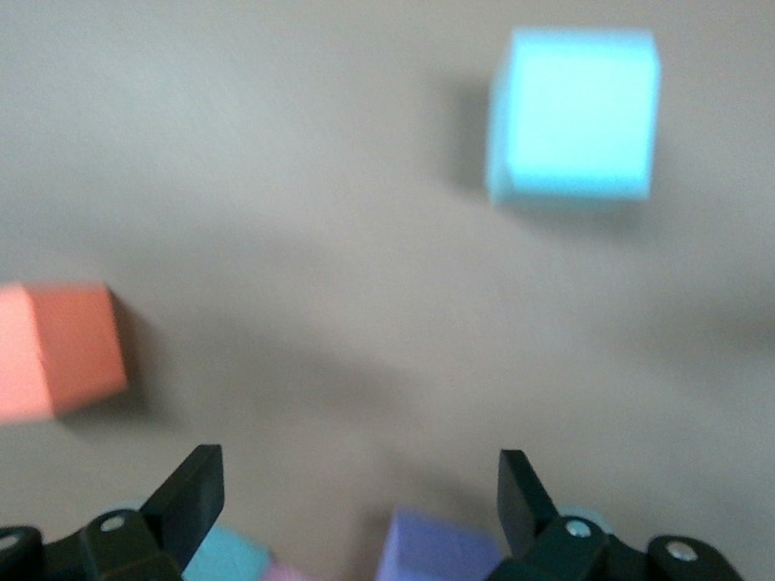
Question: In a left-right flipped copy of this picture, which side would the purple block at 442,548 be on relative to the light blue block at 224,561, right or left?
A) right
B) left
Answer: B) left

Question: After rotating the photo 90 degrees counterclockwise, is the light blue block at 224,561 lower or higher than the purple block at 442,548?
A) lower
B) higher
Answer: A) lower

